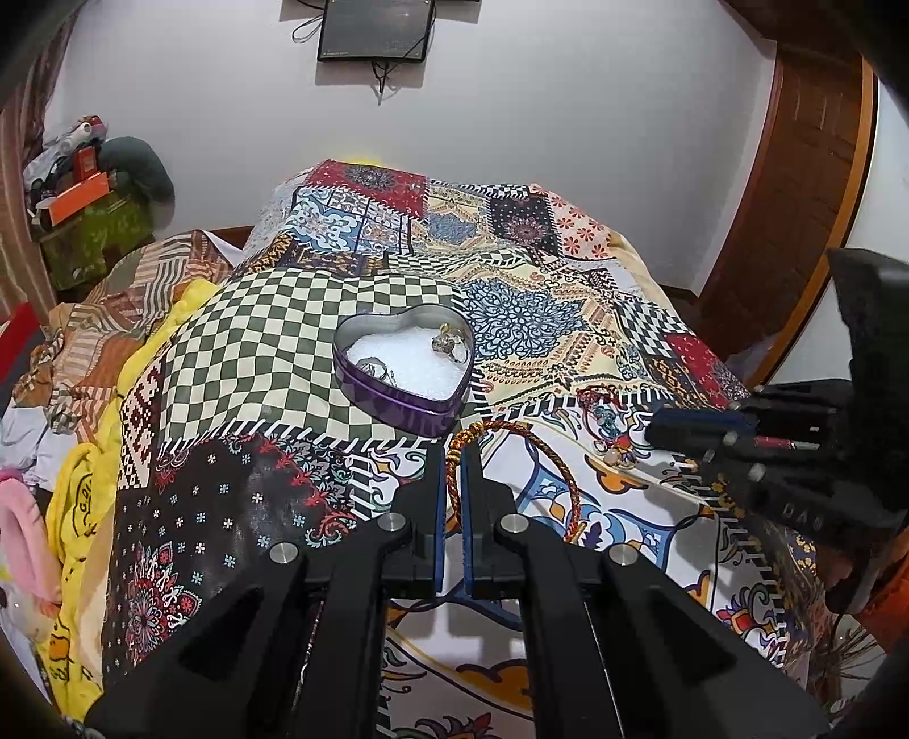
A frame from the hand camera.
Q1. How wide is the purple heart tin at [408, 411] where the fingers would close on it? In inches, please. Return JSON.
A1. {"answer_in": 3.5}

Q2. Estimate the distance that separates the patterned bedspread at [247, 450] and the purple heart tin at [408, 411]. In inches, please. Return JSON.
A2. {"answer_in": 3.9}

